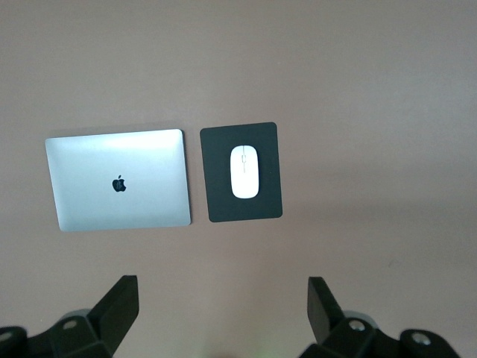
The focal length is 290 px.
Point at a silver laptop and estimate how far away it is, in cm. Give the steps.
Position in the image: (121, 180)
Opposite edges: (52, 186), (186, 177)
Apparent size = √((186 − 52)² + (186 − 177)²) = 134 px
Real size ≈ 30.3 cm
Distance from the camera = focal length × real size ÷ apparent size = 290 × 30.3 ÷ 134 = 65.6 cm
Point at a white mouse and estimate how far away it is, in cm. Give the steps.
Position in the image: (244, 158)
Opposite edges: (242, 145), (246, 197)
Apparent size = √((246 − 242)² + (197 − 145)²) = 52 px
Real size ≈ 11.3 cm
Distance from the camera = focal length × real size ÷ apparent size = 290 × 11.3 ÷ 52 = 63.0 cm
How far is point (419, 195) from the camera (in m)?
0.626
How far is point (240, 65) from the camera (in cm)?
59.4
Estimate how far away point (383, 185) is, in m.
0.625
